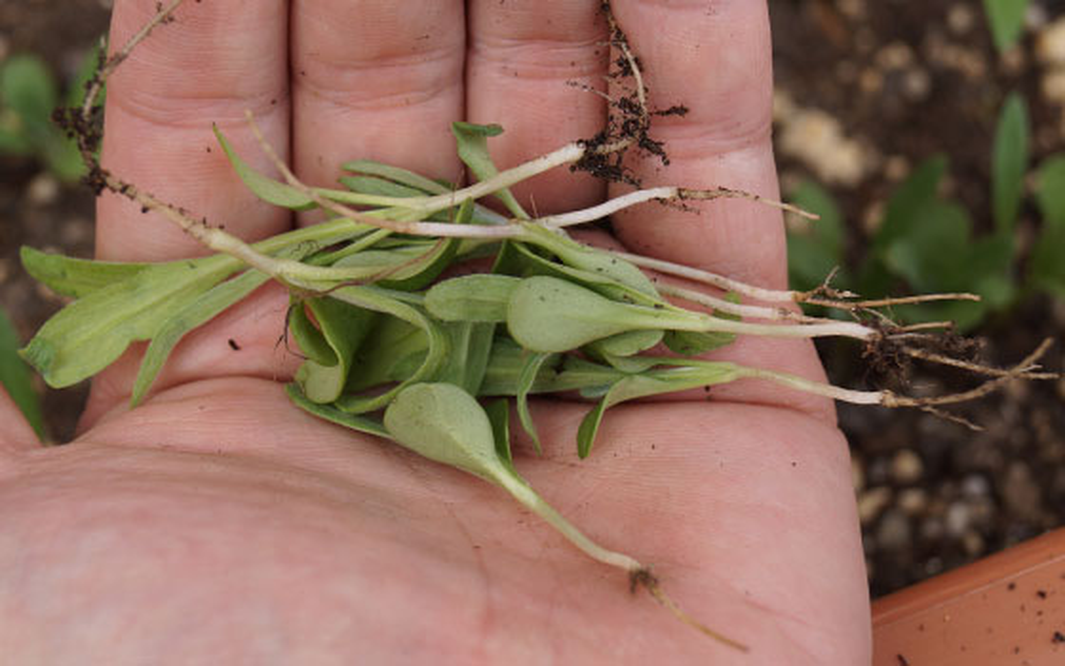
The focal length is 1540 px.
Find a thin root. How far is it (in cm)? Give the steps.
Pixel: (974, 391)
Endpoints: (885, 406), (1052, 341)
Span in pixels = sqrt((1052 - 885)**2 + (406 - 341)**2) = 179 px
Real span ~ 2.1 cm
Distance from the camera = focal length * real span / span in pixels = 1540 * 2.1 / 179 = 18.1 cm
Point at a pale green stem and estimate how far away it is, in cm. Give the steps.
Pixel: (759, 311)
Endpoints: (658, 290), (871, 333)
Span in pixels = sqrt((871 - 658)**2 + (333 - 290)**2) = 217 px
Real span ~ 2.5 cm
Distance from the camera = focal length * real span / span in pixels = 1540 * 2.5 / 217 = 17.7 cm
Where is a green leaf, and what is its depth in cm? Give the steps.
Pixel: (118, 318)
Endpoints: (35, 366), (229, 257)
Span in pixels = sqrt((229 - 35)**2 + (366 - 257)**2) = 223 px
Real span ~ 2.7 cm
Distance from the camera = focal length * real span / span in pixels = 1540 * 2.7 / 223 = 18.6 cm
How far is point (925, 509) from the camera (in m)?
0.24
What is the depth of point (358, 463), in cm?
17.8
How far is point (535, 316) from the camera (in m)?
0.17
